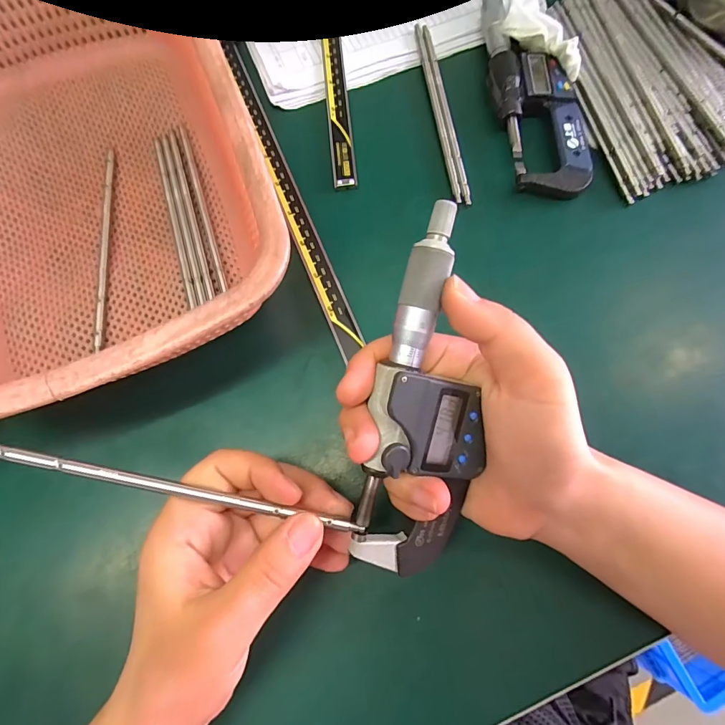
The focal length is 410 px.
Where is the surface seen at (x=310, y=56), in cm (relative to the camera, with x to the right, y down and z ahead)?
(-4.0, -23.6, 31.8)

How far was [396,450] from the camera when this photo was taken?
0.545 ft

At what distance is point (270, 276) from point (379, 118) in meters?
0.188

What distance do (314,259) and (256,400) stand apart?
0.099 meters

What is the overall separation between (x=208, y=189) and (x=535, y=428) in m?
0.258

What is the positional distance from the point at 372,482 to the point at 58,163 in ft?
1.031

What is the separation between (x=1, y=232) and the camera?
10.86 inches

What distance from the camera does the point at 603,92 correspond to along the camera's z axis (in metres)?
0.289

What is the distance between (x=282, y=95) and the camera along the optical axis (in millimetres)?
309

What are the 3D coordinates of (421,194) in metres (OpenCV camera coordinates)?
(0.041, -0.118, 0.289)

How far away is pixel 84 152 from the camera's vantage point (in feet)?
0.977

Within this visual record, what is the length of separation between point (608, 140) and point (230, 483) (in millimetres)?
324

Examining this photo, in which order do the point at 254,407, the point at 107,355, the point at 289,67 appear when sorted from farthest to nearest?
the point at 289,67
the point at 254,407
the point at 107,355

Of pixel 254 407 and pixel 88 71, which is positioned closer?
pixel 254 407

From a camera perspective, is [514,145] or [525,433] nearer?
[525,433]

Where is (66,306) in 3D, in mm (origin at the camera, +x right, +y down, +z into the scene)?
(-188, -36, 262)

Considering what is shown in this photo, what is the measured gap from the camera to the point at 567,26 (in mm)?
301

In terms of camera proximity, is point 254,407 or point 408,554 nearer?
point 408,554

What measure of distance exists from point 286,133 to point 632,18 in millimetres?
263

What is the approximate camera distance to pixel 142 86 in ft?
0.998

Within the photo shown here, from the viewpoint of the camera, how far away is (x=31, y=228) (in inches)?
10.98

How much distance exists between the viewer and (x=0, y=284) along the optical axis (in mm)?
266

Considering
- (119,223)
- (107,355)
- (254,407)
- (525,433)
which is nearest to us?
(525,433)
